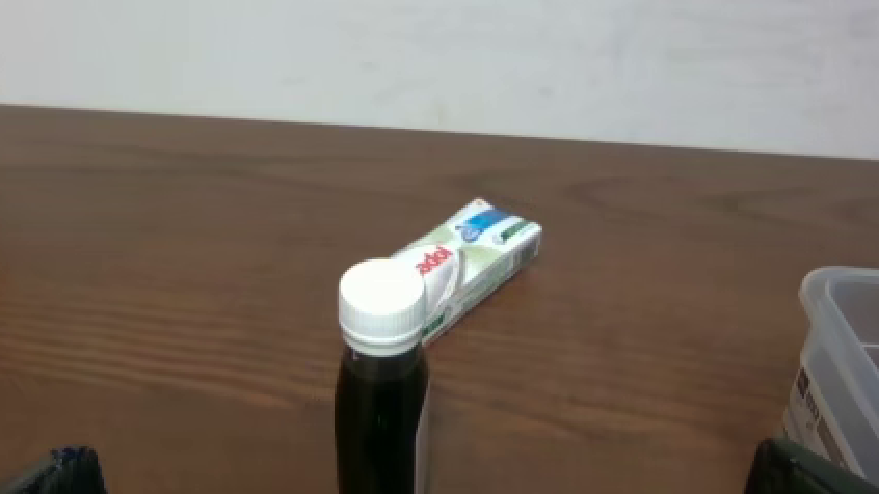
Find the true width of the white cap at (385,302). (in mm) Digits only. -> 29
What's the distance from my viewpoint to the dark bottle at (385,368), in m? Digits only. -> 0.234
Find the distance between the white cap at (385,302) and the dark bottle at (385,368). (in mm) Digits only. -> 24
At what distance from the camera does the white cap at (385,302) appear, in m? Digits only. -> 0.227
